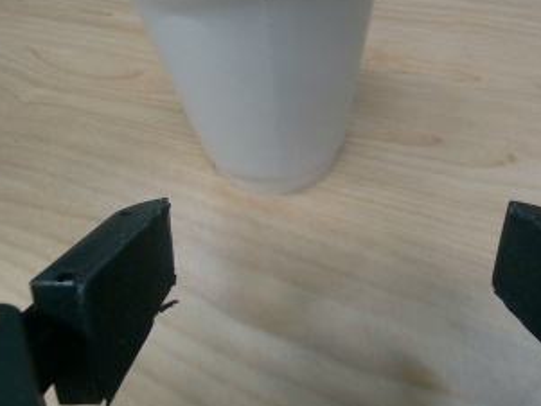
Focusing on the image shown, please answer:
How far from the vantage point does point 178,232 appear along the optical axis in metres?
0.162

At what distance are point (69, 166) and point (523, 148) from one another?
8.50 inches

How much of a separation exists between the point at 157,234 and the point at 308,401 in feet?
0.232

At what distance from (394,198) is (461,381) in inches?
2.90

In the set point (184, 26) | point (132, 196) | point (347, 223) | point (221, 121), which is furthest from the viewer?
point (132, 196)

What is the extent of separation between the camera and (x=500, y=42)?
23.0 cm

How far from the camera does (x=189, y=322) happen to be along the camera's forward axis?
138 millimetres

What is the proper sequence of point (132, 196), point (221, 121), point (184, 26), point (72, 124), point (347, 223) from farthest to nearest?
point (72, 124)
point (132, 196)
point (347, 223)
point (221, 121)
point (184, 26)

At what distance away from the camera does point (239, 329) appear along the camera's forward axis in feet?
0.439

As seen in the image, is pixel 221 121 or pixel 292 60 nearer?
pixel 292 60

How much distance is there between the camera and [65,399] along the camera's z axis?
68mm

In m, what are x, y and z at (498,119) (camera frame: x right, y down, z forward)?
(0.114, -0.042, 0.187)

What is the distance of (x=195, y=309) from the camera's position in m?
0.140

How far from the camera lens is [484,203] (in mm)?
156

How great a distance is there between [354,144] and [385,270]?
0.069 meters

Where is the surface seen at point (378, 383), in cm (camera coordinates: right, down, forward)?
(3.3, 5.6, 11.8)

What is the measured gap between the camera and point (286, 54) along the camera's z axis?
0.366 feet

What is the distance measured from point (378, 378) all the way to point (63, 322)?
0.306 feet

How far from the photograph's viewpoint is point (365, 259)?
0.146m

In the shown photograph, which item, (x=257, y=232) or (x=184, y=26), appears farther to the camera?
(x=257, y=232)

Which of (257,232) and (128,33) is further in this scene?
(128,33)

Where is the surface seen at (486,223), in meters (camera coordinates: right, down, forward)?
(0.086, 0.008, 0.150)
